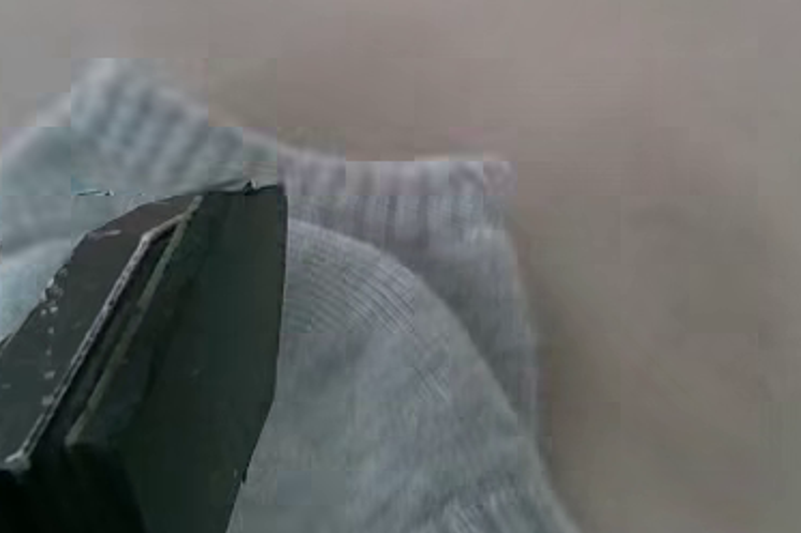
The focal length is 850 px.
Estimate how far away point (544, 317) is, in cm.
13.2
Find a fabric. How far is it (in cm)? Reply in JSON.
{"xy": [400, 521], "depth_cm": 10.8}
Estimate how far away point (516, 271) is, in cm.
13.3
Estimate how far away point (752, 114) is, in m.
0.15
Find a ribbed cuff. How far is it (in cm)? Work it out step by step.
Pixel: (151, 130)
Edge pixels: (64, 103), (502, 219)
Size in the image = sqrt((502 - 64)**2 + (219 - 103)**2) = 453 px
Real size ~ 6.9 cm
Depth = focal length * real size / size in the image = 850 * 6.9 / 453 = 12.9 cm
